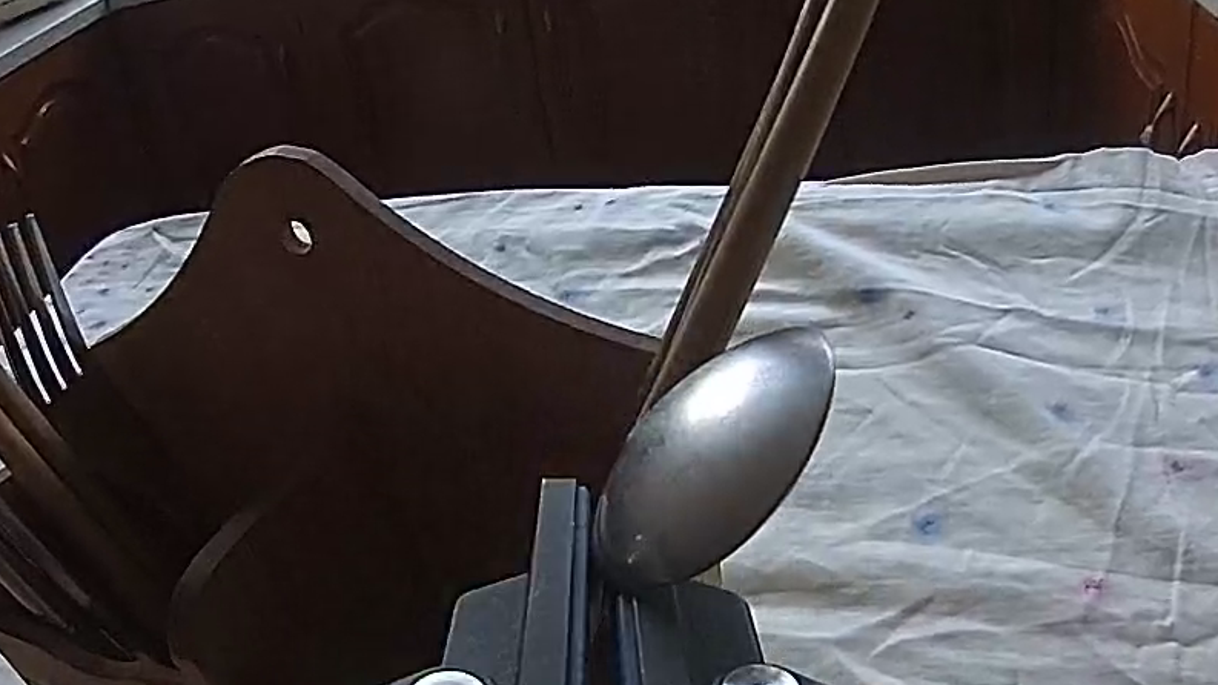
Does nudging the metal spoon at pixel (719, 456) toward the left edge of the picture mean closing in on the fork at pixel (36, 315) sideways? yes
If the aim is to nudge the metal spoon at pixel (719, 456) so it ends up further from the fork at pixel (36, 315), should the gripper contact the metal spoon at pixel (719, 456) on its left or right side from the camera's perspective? left
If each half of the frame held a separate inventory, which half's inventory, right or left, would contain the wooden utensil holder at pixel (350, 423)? left
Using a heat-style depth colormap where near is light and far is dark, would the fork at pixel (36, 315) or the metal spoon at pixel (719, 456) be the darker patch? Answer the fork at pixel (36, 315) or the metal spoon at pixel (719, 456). the fork
